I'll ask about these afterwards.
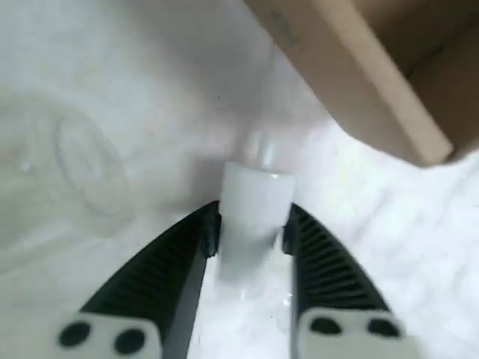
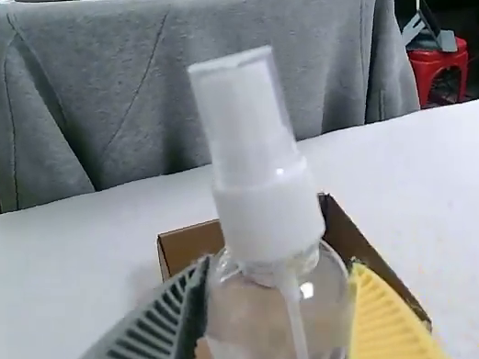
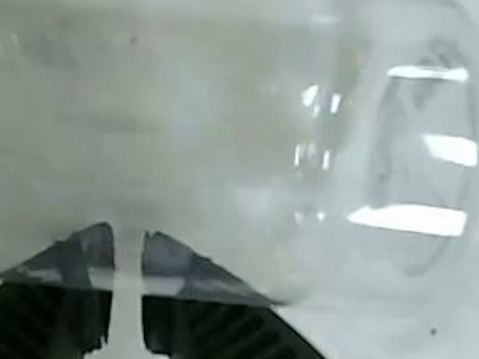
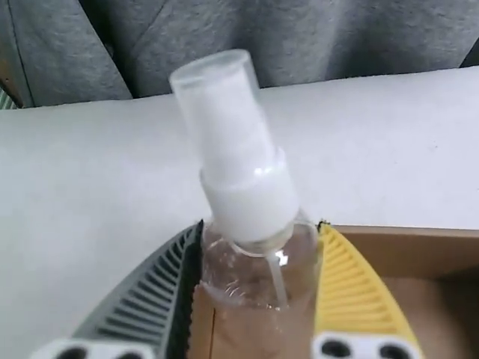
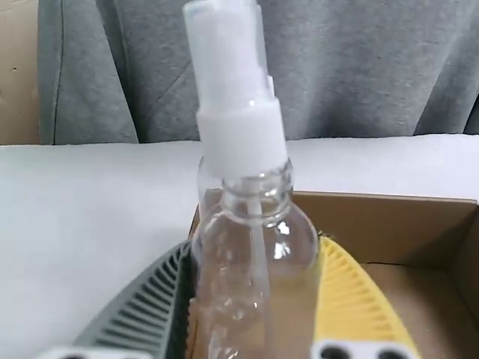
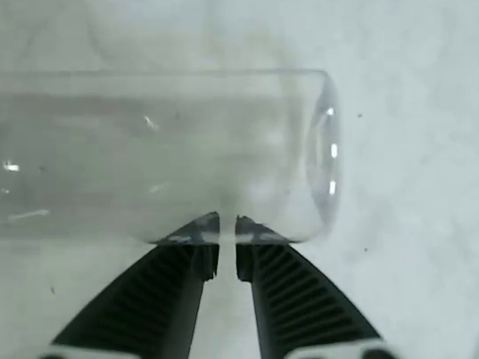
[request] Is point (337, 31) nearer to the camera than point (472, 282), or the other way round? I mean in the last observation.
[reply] Point (337, 31)
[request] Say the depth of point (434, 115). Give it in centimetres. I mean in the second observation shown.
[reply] ~54.9 centimetres
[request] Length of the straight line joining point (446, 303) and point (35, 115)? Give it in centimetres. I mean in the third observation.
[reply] ~7.8 centimetres
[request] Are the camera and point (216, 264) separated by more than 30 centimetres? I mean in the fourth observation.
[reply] No
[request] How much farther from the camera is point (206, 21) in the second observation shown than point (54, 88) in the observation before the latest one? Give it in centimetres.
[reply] 10.2 centimetres
